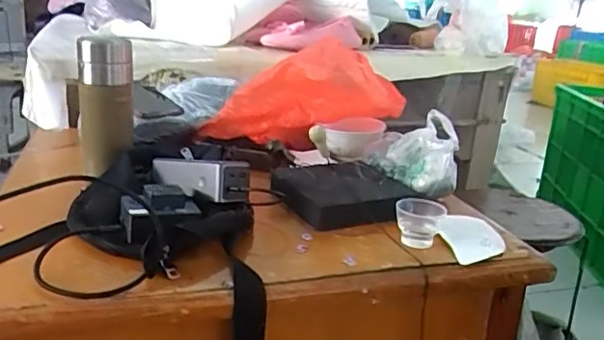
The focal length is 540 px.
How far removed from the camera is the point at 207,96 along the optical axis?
953mm

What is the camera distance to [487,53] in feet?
4.141

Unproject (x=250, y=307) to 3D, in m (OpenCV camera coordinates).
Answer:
(-0.049, 0.131, 0.517)

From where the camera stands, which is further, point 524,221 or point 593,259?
point 593,259

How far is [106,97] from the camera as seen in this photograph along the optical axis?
717 millimetres

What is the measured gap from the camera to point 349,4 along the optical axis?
1.126m

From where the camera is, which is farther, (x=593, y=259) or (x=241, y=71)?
(x=593, y=259)

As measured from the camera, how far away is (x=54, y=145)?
95.6 centimetres

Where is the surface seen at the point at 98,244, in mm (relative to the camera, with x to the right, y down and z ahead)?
(-208, 77, 555)

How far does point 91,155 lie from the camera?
2.440 feet

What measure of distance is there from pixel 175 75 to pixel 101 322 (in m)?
0.624

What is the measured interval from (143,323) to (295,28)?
0.741 m

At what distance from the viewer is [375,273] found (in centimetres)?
55.7

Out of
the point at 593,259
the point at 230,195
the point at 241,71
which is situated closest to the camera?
the point at 230,195

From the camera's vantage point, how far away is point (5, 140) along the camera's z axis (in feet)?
7.283

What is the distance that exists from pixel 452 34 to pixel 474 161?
321 mm

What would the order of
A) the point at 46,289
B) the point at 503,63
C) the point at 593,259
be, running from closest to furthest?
1. the point at 46,289
2. the point at 503,63
3. the point at 593,259

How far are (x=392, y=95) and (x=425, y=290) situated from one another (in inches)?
14.88

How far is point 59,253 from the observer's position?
0.552 meters

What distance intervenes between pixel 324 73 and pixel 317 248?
0.329m

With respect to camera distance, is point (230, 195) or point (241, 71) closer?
point (230, 195)

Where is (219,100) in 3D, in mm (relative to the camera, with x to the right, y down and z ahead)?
(-143, -119, 938)

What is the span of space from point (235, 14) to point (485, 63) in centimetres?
58.6
